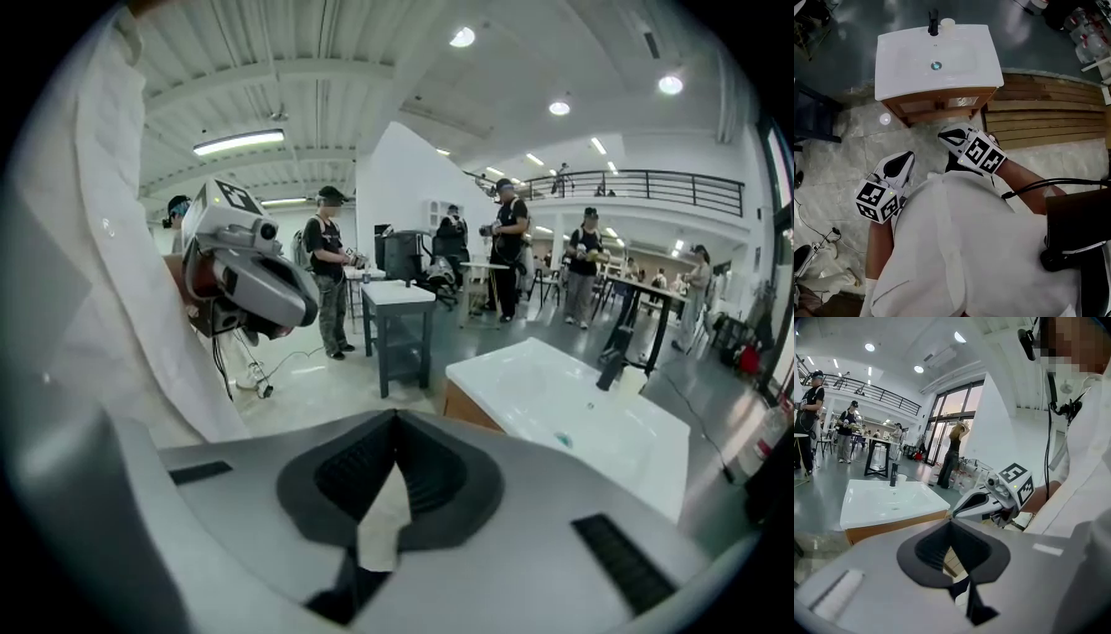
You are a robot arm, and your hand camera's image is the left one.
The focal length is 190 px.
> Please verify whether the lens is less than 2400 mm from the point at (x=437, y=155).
no
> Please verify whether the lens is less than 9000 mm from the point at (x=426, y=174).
yes
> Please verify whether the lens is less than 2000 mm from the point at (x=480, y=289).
no
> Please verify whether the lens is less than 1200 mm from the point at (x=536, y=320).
no
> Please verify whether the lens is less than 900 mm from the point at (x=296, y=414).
no
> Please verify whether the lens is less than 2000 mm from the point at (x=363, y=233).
no
